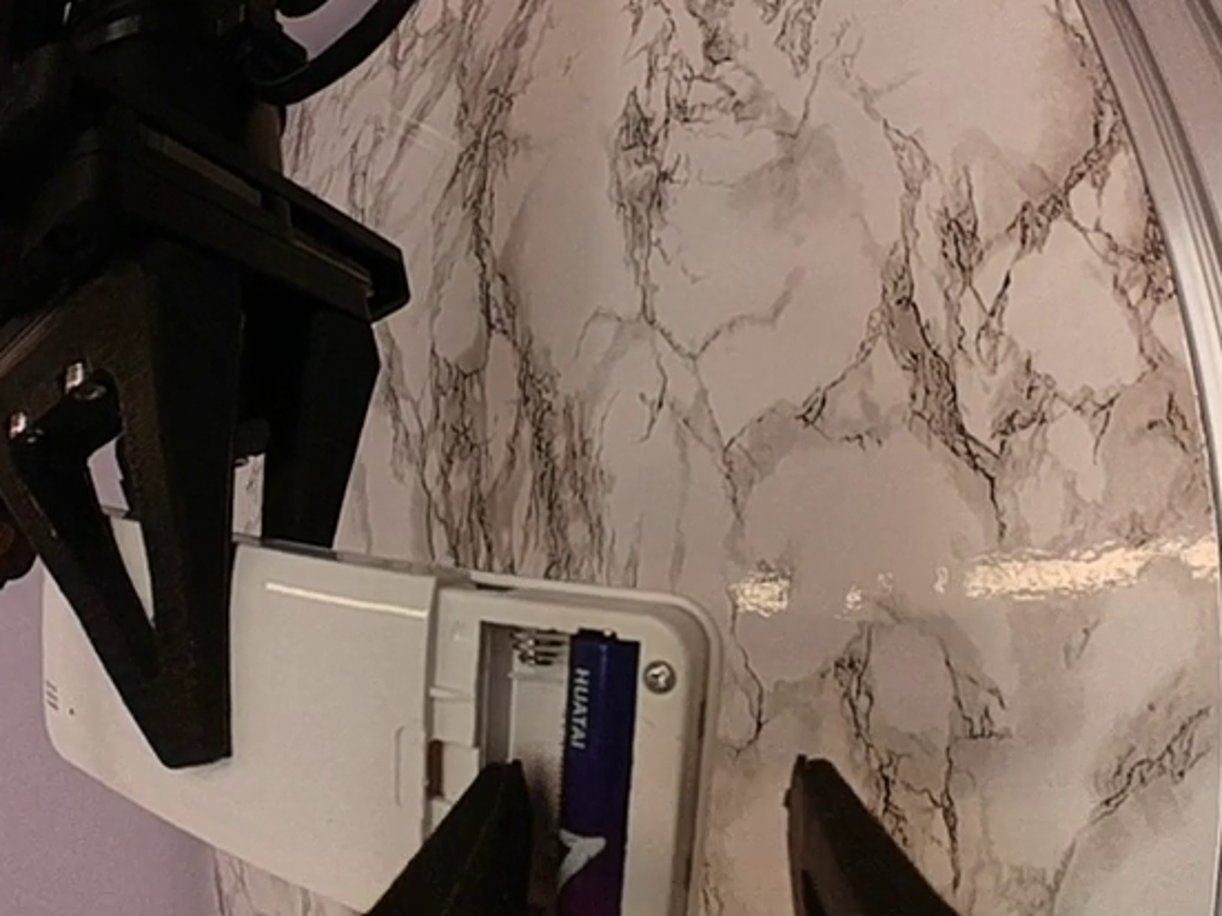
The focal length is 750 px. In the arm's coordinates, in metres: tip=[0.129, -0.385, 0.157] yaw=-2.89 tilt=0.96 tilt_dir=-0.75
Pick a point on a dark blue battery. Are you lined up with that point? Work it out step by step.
Dark blue battery: at (599, 735)
Spot straight below the gripper: (658, 797)
Offset right in the image ~ 0.002 m
Offset up in the image ~ 0.010 m
Image right, in the arm's axes = (cos(yaw), sin(yaw)) = (cos(-2.89), sin(-2.89)) = (-0.969, -0.249)
Image up, in the arm's axes = (-sin(yaw), cos(yaw)) = (0.249, -0.969)
Move = offset right * image right + offset up * image up = 0.002 * (-0.969, -0.249) + 0.010 * (0.249, -0.969) = (0.001, -0.010) m
Goal = tip + move = (0.129, -0.385) + (0.001, -0.010) = (0.130, -0.395) m
Distance to move = sqrt(0.001**2 + (-0.010)**2) = 0.010 m
Lined up (within 0.02 m)? 0.010 < 0.02, so yes
